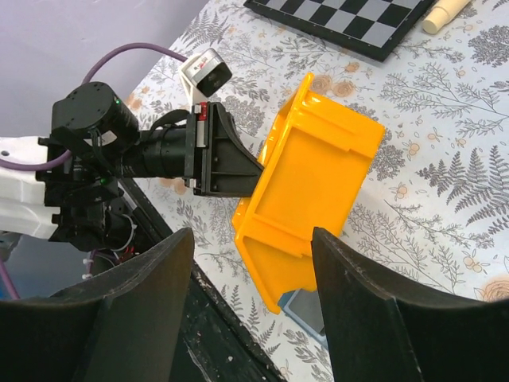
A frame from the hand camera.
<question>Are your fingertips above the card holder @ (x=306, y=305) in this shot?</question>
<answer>yes</answer>
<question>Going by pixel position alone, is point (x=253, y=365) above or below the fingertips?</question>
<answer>below</answer>
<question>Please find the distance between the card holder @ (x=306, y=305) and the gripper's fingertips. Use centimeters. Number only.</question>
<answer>27.2</answer>
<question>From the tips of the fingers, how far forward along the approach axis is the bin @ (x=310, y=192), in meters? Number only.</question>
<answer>0.077</answer>
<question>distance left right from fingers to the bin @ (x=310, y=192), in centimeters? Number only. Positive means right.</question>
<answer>+4.4</answer>
